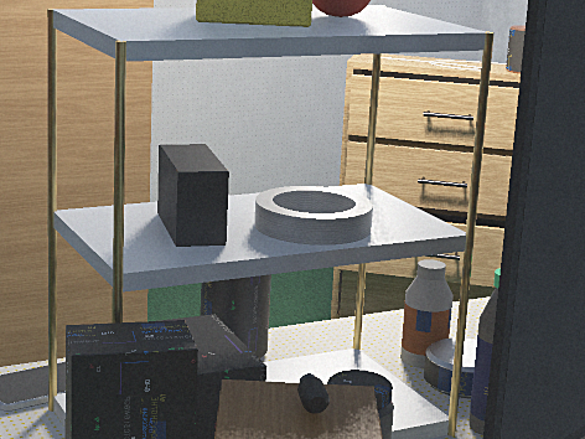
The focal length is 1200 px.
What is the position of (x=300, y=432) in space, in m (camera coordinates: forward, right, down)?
(0.885, 0.006, 0.155)

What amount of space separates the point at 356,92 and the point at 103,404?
2092 millimetres

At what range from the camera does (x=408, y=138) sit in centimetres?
293.6

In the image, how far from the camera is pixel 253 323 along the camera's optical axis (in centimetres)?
127.9

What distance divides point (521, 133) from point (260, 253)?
0.987 feet

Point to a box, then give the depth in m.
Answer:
[129, 433], 0.920 m

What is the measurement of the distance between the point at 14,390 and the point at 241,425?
0.379 meters

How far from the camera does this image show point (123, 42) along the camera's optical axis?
89.8 cm

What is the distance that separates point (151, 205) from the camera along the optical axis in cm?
114.4

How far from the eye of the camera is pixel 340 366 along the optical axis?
1.266 meters

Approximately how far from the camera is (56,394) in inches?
45.76

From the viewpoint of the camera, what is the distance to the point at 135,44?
0.907m

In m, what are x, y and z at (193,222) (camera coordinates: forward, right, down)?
(1.025, -0.084, 0.003)

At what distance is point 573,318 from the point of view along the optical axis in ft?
2.987
